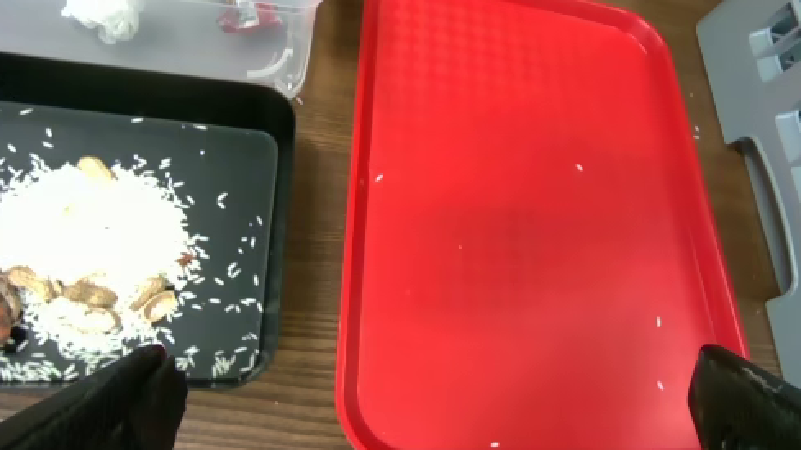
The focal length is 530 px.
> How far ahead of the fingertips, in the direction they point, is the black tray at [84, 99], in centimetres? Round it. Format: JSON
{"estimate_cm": 25}
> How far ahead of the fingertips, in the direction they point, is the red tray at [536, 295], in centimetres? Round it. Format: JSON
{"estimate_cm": 23}
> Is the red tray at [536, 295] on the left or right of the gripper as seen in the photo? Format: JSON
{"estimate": "right"}
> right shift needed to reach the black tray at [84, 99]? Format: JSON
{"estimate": false}
